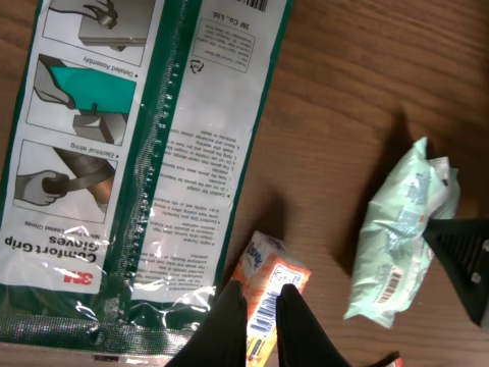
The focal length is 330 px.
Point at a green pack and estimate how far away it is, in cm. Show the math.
Pixel: (149, 75)
Edges: (9, 144), (239, 195)
Apparent size = sqrt((239 - 9)**2 + (195 - 144)**2) = 236 px
Real size ~ 13.5 cm
Distance from the camera = focal length * real size / apparent size = 330 * 13.5 / 236 = 18.9 cm
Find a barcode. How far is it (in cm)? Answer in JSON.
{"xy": [395, 275], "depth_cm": 23.6}
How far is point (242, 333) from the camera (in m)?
0.080
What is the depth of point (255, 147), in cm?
22.6
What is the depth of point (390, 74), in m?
0.241
